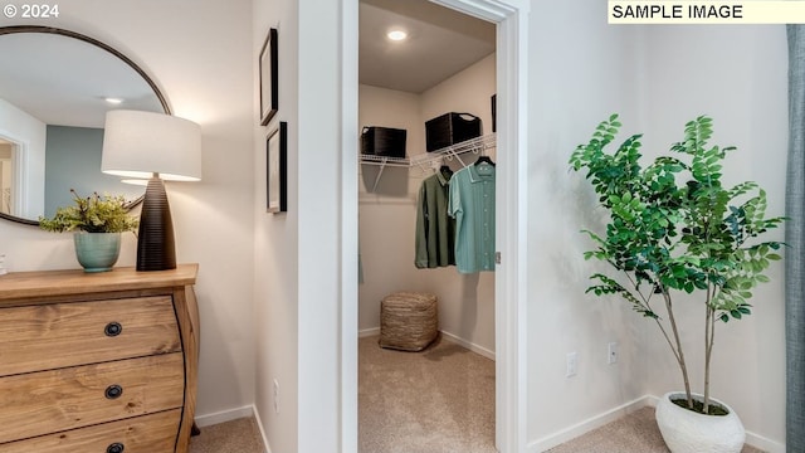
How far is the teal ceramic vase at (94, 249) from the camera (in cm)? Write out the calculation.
Edges: (74, 247), (121, 247)
Actual size ≈ 19.4 cm
Size in pixels = 121 − 74 = 47 px
Focal length ≈ 360 px
Depth = focal length × actual size / size in pixels = 360 × 19.4 / 47 = 148.6 cm
